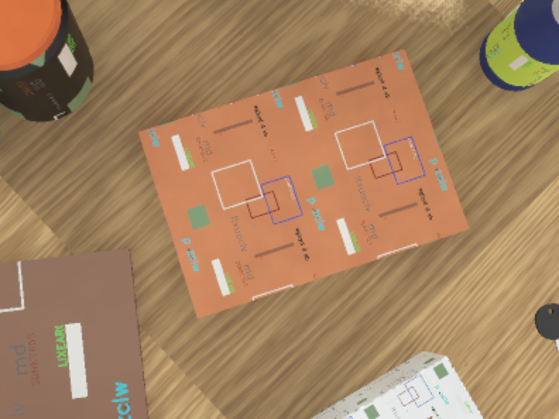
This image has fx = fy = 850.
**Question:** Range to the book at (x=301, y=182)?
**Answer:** 60.4 centimetres

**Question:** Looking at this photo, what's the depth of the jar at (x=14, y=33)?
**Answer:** 46.9 centimetres

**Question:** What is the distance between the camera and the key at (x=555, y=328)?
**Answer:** 62.7 centimetres

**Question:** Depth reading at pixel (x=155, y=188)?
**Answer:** 61.2 centimetres

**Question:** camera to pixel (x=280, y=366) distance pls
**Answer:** 60.7 centimetres

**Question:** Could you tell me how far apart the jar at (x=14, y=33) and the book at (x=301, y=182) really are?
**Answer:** 22.8 centimetres

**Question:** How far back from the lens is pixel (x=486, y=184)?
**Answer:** 63.5 centimetres

